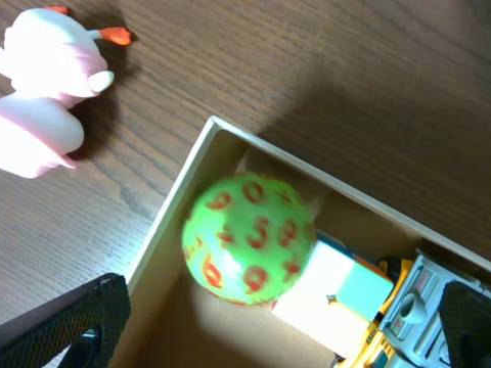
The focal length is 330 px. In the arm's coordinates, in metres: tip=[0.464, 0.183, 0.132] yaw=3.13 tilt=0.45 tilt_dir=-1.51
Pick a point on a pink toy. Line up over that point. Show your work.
Pink toy: at (26, 129)
Where the gripper would land: (286, 260)
Offset right in the picture ~ -0.152 m
Offset up in the picture ~ 0.066 m
Picture right, in the arm's axes = (cos(yaw), sin(yaw)) = (cos(3.13), sin(3.13)) = (-1.000, 0.012)
Picture up, in the arm's axes = (-sin(yaw), cos(yaw)) = (-0.012, -1.000)
Move = offset right * picture right + offset up * picture up = -0.152 * (-1.000, 0.012) + 0.066 * (-0.012, -1.000) = (0.151, -0.068) m
New position = tip + move = (0.464, 0.183) + (0.151, -0.068) = (0.615, 0.115) m
Distance to move = sqrt(0.151**2 + (-0.068)**2) = 0.166 m
Lined up to begin with (within 0.02 m)? 0.166 >= 0.02, so no
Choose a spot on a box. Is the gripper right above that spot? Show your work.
Box: at (189, 330)
Where the gripper would land: (286, 260)
Offset right in the picture ~ -0.073 m
Offset up in the picture ~ -0.071 m
Picture right, in the arm's axes = (cos(yaw), sin(yaw)) = (cos(3.13), sin(3.13)) = (-1.000, 0.012)
Picture up, in the arm's axes = (-sin(yaw), cos(yaw)) = (-0.012, -1.000)
Move = offset right * picture right + offset up * picture up = -0.073 * (-1.000, 0.012) + (-0.071) * (-0.012, -1.000) = (0.074, 0.070) m
New position = tip + move = (0.464, 0.183) + (0.074, 0.070) = (0.538, 0.253) m
Distance to move = sqrt(0.074**2 + 0.070**2) = 0.102 m
Lined up (within 0.02 m)? 0.102 >= 0.02, so no
